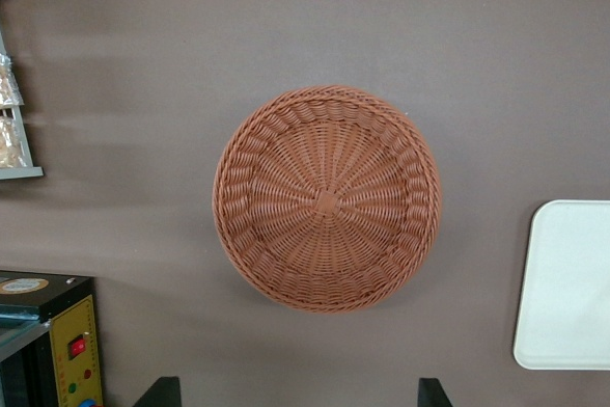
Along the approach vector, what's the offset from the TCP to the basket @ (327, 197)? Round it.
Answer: The basket @ (327, 197) is 16 inches ahead.
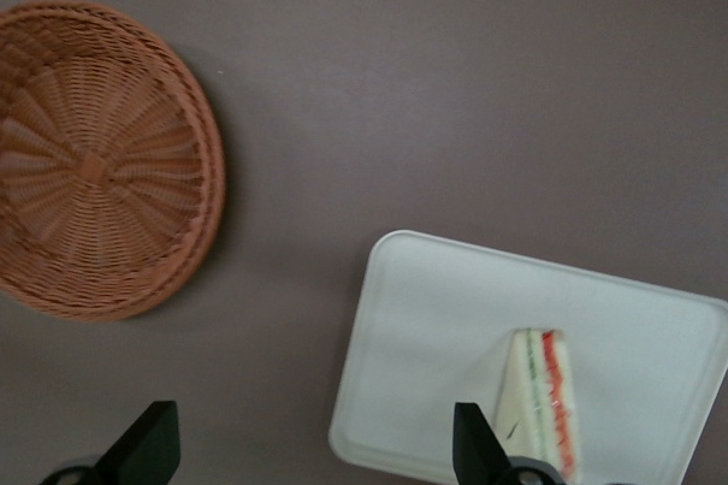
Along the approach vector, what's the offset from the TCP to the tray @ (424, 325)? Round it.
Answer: The tray @ (424, 325) is 12 inches ahead.
